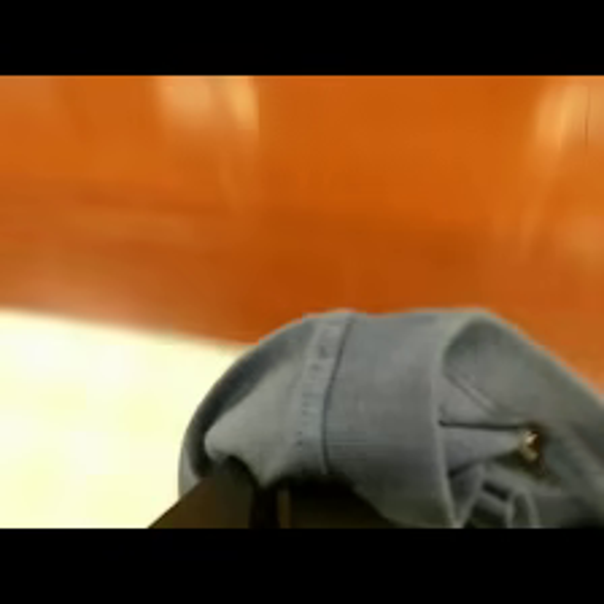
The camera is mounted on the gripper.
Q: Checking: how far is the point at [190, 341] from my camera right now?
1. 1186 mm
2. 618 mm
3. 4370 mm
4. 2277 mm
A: 2
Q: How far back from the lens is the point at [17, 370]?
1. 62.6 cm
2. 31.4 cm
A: 1
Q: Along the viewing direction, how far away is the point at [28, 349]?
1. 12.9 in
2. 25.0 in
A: 2
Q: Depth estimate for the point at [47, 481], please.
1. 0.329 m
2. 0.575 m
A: 2
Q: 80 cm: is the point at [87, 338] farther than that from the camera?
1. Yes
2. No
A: 2
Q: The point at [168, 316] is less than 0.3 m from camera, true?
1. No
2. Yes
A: 1
